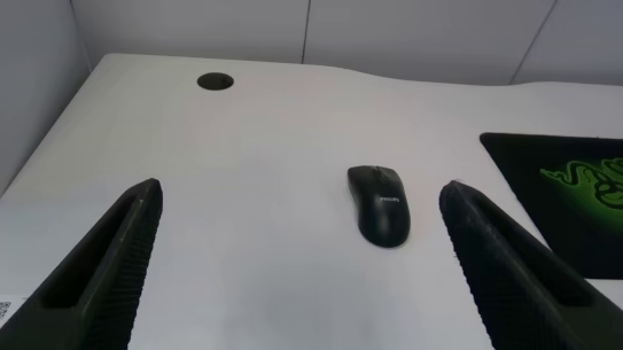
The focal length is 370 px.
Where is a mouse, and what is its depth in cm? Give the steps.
Pixel: (380, 203)
Edge pixels: (357, 211), (407, 199)
Size in pixels = sqrt((407 - 357)^2 + (211 - 199)^2) = 51 px
Real size ≈ 5.3 cm
Depth = focal length * real size / size in pixels = 370 * 5.3 / 51 = 38.5 cm
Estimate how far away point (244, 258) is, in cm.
36.2
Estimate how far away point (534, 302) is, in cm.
7.8
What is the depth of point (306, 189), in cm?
43.7
